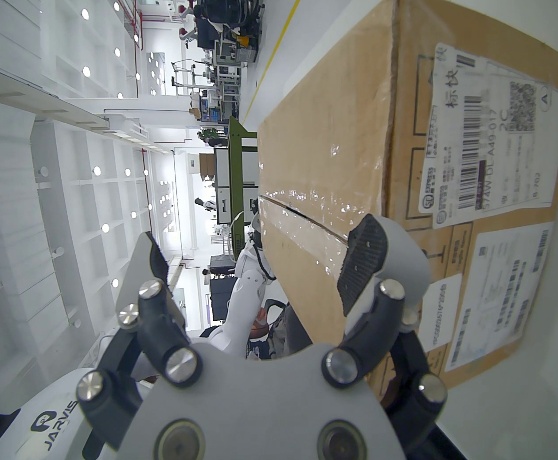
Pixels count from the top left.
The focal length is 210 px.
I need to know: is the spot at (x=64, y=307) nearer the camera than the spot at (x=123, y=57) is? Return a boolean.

True

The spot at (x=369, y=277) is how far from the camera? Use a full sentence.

The spot at (x=369, y=277) lies at roughly 0.08 m from the camera.

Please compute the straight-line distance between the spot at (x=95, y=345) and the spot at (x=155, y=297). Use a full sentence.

The segment joining the spot at (x=95, y=345) and the spot at (x=155, y=297) has a length of 6.13 m.

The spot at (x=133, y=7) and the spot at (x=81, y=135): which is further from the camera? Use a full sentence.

From the camera's viewpoint, the farther of the spot at (x=133, y=7) and the spot at (x=81, y=135) is the spot at (x=133, y=7).

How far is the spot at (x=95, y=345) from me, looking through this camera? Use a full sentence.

The spot at (x=95, y=345) lies at roughly 4.17 m from the camera.

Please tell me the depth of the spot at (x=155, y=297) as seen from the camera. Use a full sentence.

From where the picture was taken, the spot at (x=155, y=297) is about 0.07 m away.

